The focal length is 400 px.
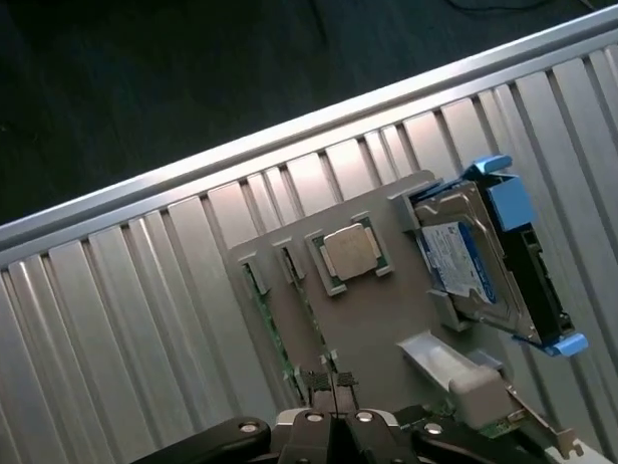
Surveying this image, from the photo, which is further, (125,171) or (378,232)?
(125,171)

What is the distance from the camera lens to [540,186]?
383mm

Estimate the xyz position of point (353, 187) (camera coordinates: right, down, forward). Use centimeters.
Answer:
(4.3, -4.2, 37.8)

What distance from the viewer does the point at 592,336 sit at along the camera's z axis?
1.237 feet

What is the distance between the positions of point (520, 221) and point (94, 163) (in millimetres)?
1266

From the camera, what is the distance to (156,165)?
1210mm

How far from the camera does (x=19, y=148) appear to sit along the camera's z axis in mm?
1199

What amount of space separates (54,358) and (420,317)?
0.345 metres

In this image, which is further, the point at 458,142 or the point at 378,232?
the point at 458,142

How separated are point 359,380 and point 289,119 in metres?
1.008

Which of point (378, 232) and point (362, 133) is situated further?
point (362, 133)

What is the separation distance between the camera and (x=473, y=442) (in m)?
0.093

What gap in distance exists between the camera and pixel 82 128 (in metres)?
1.210

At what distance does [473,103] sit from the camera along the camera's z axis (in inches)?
15.33

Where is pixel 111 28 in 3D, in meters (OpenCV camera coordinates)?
(-0.619, -0.638, 1.240)

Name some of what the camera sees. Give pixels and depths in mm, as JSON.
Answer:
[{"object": "square processor chip", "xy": [350, 252], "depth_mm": 354}]

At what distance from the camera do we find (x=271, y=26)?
125.6 cm

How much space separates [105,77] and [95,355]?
1131 mm
